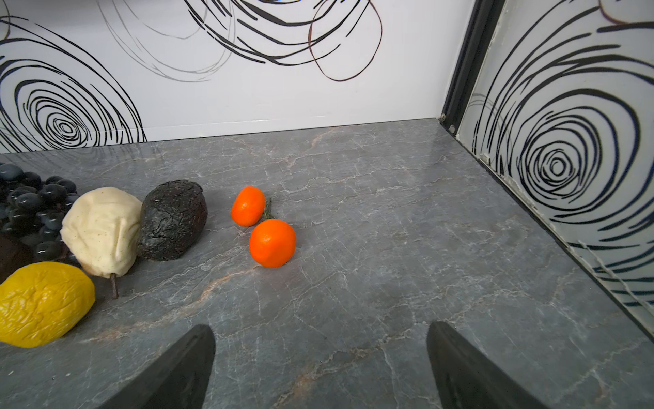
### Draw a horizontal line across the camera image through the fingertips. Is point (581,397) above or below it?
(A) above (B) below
(B) below

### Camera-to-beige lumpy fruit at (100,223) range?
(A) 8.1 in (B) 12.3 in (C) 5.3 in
(A) 8.1 in

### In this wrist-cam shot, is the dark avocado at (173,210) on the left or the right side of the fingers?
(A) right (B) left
(B) left

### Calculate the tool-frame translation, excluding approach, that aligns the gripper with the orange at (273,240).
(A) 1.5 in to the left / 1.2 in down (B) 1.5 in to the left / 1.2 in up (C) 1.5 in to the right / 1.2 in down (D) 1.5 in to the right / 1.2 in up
(A) 1.5 in to the left / 1.2 in down

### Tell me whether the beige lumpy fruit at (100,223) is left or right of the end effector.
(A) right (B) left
(B) left

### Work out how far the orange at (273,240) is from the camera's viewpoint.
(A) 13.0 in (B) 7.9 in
(B) 7.9 in

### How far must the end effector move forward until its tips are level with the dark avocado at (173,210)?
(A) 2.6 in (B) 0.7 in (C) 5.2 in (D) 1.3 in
(C) 5.2 in

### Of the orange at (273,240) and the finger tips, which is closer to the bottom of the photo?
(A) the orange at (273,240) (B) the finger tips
(B) the finger tips

